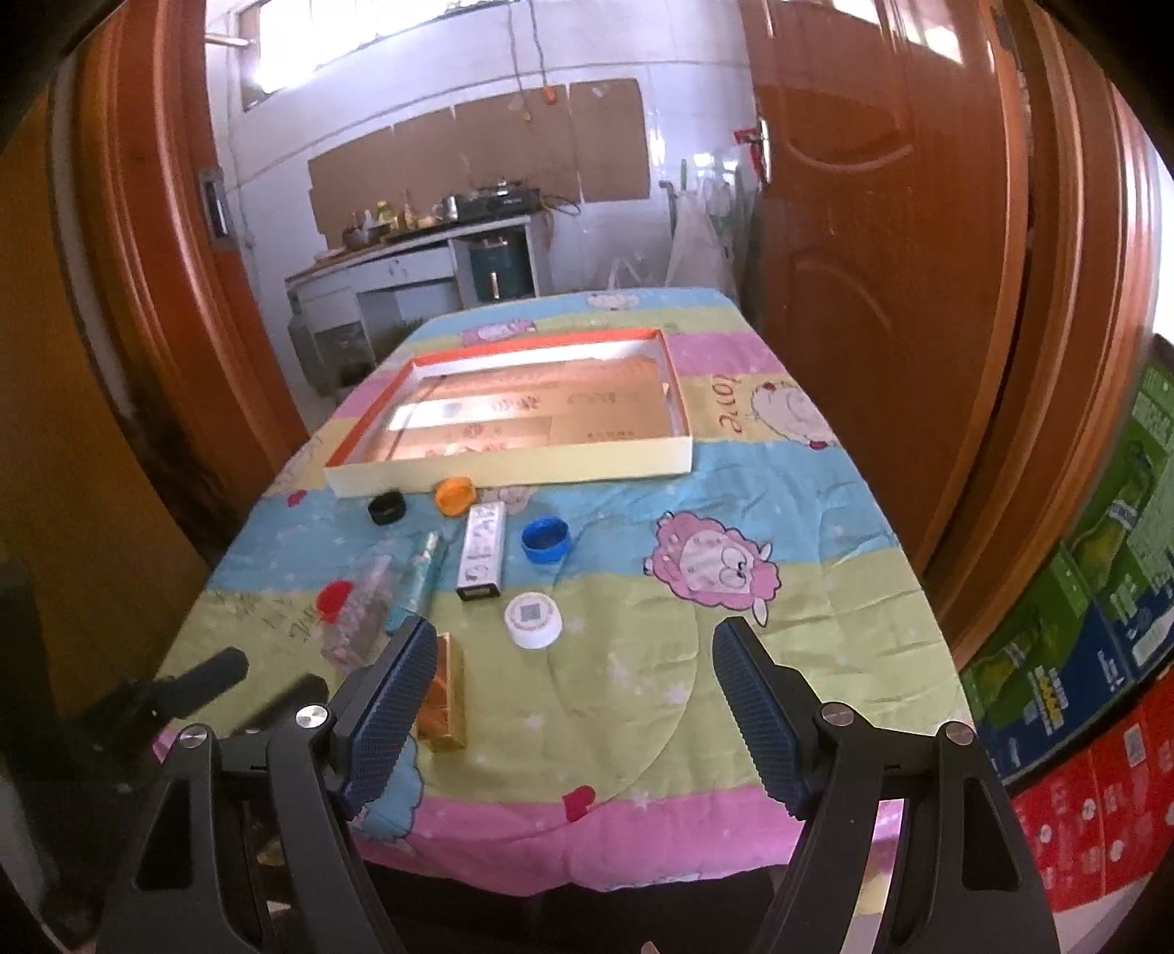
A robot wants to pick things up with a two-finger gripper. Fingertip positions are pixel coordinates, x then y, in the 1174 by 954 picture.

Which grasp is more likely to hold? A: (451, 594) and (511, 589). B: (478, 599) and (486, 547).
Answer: A

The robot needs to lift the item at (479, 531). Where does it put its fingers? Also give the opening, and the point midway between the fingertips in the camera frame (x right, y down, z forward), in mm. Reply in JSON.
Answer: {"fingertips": [[450, 580], [515, 564]], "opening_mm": 43, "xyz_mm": [-60, 43, 274]}

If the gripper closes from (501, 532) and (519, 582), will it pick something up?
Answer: No

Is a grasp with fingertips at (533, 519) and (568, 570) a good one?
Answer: Yes

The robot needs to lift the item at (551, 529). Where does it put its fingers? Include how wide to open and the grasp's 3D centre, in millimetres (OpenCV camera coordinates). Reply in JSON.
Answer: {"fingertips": [[513, 554], [583, 536]], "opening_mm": 45, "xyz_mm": [-20, 27, 285]}

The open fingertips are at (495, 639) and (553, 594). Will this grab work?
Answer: Yes

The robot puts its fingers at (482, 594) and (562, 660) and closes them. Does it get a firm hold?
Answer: No

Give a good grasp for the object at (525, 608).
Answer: [[492, 637], [577, 609]]

